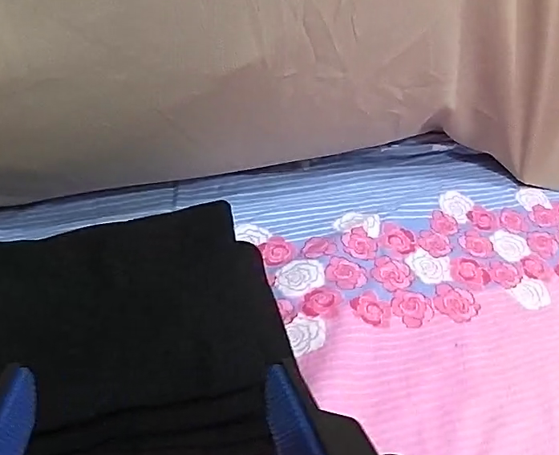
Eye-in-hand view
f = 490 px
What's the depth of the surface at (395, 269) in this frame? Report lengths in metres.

About 0.369 m.

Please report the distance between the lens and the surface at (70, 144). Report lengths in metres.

About 0.339 m.

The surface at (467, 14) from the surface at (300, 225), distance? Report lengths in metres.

About 0.222 m.

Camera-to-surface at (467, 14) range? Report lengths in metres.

About 0.347 m.

